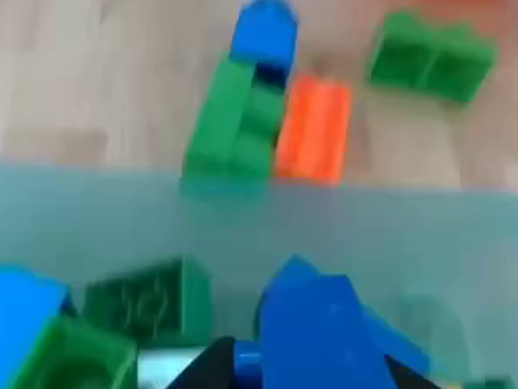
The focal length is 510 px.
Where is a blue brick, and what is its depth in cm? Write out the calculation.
Position in the image: (266, 24)
Edges: (235, 28), (294, 45)
Span in pixels = √((294 - 235)² + (45 - 28)²) = 61 px
Actual span ≈ 3.1 cm
Distance from the camera = focal length × actual span / span in pixels = 510 × 3.1 / 61 = 25.9 cm
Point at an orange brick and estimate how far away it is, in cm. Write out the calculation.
Position in the image: (315, 125)
Edges: (283, 125), (345, 135)
Span in pixels = √((345 - 283)² + (135 - 125)²) = 63 px
Actual span ≈ 3.1 cm
Distance from the camera = focal length × actual span / span in pixels = 510 × 3.1 / 63 = 25.1 cm
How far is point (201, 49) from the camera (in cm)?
29.4
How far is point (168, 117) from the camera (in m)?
0.267
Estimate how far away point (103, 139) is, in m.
0.256
